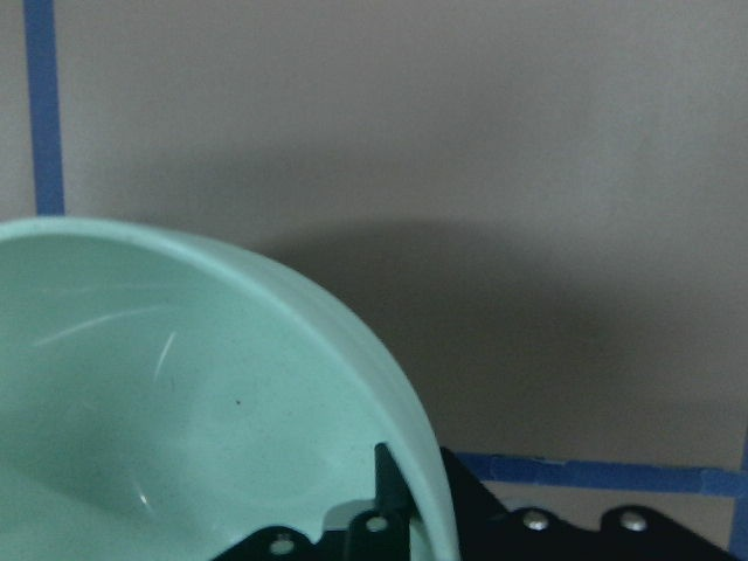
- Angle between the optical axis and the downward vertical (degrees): 10
